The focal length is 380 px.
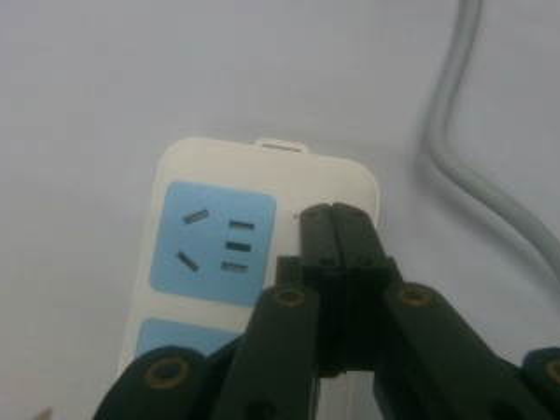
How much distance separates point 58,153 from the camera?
15.4 centimetres

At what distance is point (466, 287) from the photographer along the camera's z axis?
0.141 meters

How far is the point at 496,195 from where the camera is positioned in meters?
0.143

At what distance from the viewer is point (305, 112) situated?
0.494 feet

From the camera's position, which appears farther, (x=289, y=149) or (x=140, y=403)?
(x=289, y=149)

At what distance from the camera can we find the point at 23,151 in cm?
15.5

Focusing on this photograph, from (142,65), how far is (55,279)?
0.091 metres

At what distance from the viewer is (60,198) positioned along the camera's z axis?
15.2 centimetres

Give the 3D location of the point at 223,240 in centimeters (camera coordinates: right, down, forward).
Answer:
(-1.7, 0.9, 11.8)

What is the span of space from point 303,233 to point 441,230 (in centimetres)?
7.9

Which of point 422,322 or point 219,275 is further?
point 219,275

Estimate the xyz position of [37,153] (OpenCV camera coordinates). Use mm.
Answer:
(-96, -23, 154)

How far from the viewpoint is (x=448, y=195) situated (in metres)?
0.145

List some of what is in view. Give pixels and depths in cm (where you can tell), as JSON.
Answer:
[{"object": "grey cable", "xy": [489, 184]}, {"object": "blue socket", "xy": [210, 237], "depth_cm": 11.8}]

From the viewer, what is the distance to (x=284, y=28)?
15.4cm

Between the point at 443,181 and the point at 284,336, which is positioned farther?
the point at 443,181

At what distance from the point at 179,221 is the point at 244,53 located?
77mm

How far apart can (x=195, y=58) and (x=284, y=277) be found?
0.361 feet
